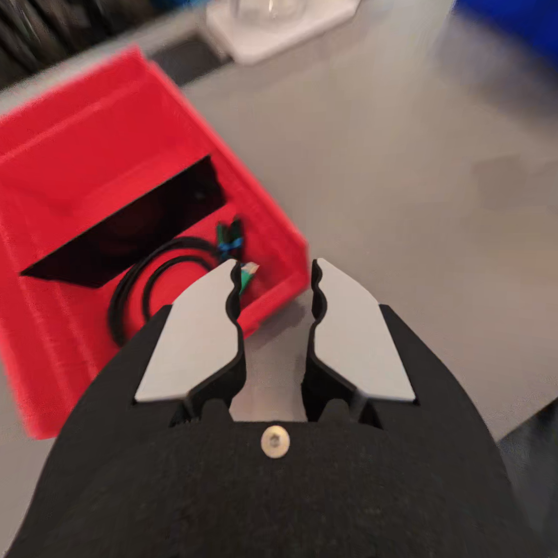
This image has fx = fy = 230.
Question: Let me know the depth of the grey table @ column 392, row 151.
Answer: 30.0 centimetres

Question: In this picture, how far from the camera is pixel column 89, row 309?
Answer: 24.0 centimetres

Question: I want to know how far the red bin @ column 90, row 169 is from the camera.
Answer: 29.2 centimetres

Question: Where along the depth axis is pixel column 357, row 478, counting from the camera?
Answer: 4.4 centimetres

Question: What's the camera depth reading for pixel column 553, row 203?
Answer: 26.3 centimetres

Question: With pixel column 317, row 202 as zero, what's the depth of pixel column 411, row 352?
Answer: -21.4 centimetres

